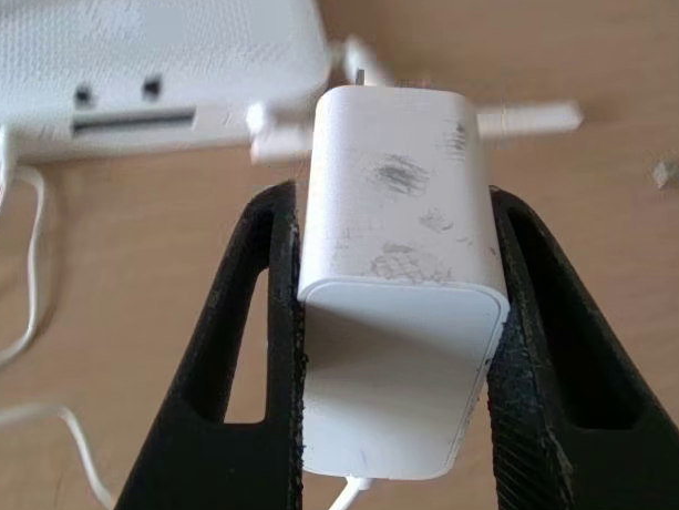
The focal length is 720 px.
the adapter at pixel column 395, row 273 depth estimate: 92 mm
the spot at column 266, row 105 depth estimate: 353 mm
the spot at column 150, row 129 depth estimate: 344 mm
the spot at column 215, row 488 depth estimate: 73 mm
the spot at column 234, row 100 depth estimate: 346 mm
the spot at column 615, row 71 depth estimate: 438 mm
